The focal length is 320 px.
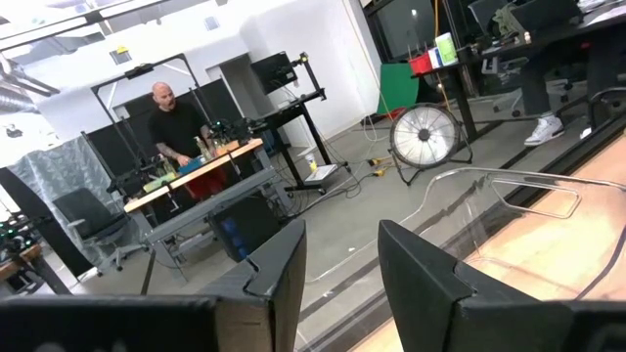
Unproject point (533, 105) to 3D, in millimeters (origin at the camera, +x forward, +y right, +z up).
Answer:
(2869, 1992, 685)

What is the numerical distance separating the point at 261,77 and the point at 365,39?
105.38 inches

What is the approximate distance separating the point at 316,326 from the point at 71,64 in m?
5.431

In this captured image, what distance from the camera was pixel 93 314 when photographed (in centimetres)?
3.6

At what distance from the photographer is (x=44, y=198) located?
12.436ft

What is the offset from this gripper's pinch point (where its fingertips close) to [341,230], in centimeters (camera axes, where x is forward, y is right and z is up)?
(248.4, 20.1, -39.3)

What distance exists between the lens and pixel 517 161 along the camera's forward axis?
2.490 m

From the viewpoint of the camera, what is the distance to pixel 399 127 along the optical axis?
289.7cm

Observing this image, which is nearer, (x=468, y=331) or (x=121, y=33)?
(x=468, y=331)

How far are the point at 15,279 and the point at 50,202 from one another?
165.5 centimetres

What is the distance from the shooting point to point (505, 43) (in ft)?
7.844

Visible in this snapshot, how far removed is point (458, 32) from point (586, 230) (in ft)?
12.562

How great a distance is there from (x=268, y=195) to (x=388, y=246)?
3.157m

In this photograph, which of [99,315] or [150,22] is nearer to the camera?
[99,315]

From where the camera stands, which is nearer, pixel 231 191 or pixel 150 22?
pixel 231 191

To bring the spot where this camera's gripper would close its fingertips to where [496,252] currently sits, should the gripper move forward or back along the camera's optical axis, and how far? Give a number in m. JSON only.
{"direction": "forward", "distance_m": 0.246}

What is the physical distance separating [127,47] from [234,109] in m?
2.113

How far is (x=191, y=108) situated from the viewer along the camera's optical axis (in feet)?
10.113

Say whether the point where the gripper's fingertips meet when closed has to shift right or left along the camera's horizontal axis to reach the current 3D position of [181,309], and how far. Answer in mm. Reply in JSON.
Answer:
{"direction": "left", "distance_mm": 25}

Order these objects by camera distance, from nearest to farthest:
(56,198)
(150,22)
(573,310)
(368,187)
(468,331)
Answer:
(573,310), (468,331), (368,187), (56,198), (150,22)

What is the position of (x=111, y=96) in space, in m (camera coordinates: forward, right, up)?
(3.115, -2.027, 0.831)

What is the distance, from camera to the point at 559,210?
370mm

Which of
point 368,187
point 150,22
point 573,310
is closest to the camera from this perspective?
point 573,310

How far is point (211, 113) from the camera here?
3.493 m

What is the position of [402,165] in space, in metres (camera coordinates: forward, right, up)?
(3.263, 0.891, 0.146)

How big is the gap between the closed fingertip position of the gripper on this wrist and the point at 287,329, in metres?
0.042

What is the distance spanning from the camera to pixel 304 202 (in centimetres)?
346.8
